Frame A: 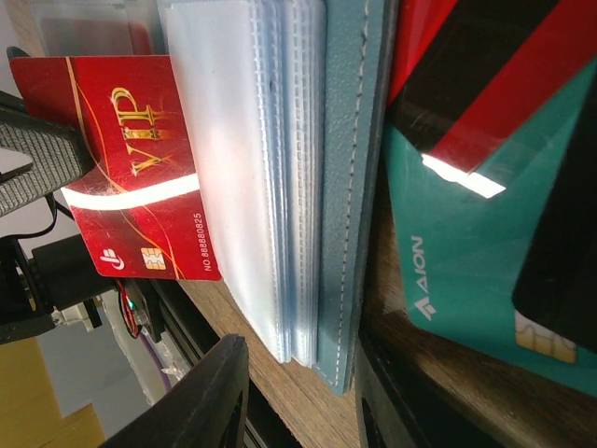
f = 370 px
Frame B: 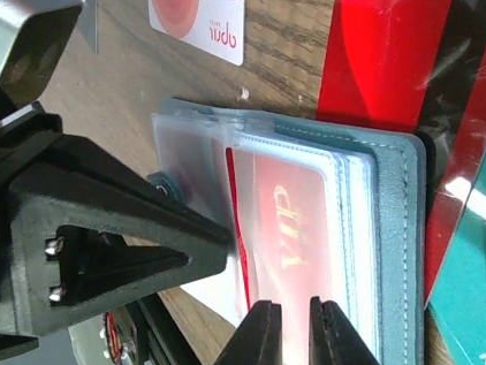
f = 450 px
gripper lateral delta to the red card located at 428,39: 3 cm right
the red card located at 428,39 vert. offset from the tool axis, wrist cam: 5 cm up
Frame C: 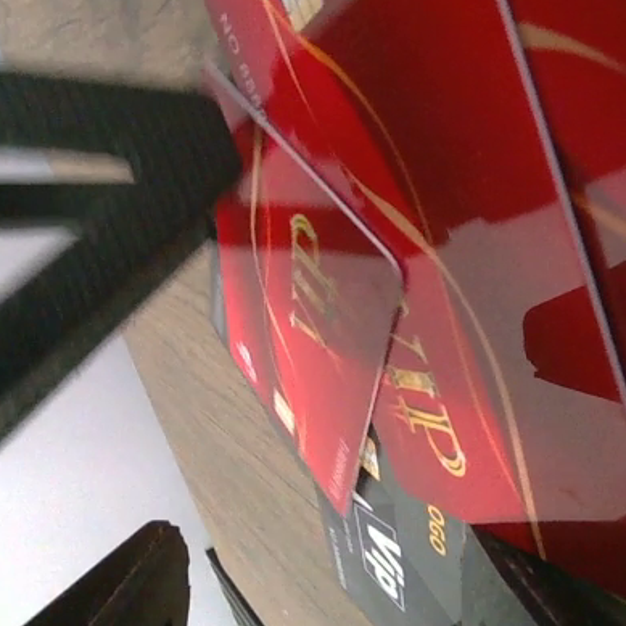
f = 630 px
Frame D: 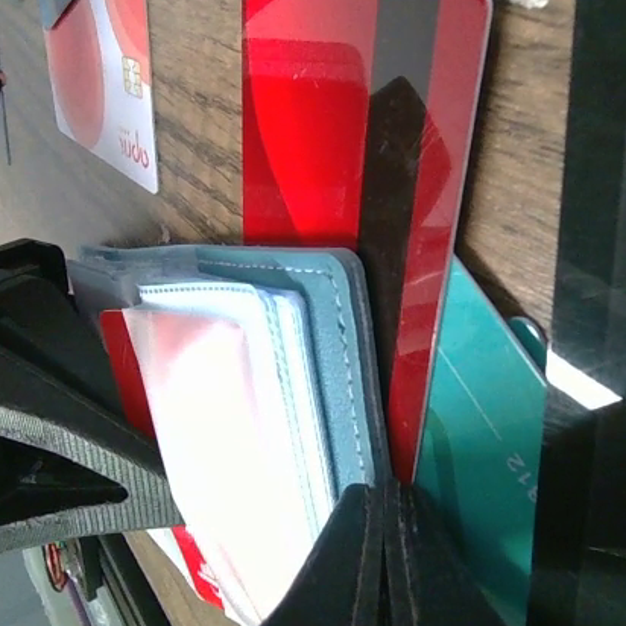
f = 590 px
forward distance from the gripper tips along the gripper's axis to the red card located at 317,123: 2 cm
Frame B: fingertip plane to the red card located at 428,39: 3 cm
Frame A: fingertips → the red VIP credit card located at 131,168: 8 cm
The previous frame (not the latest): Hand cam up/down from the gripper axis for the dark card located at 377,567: down
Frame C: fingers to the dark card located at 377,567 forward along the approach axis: 4 cm
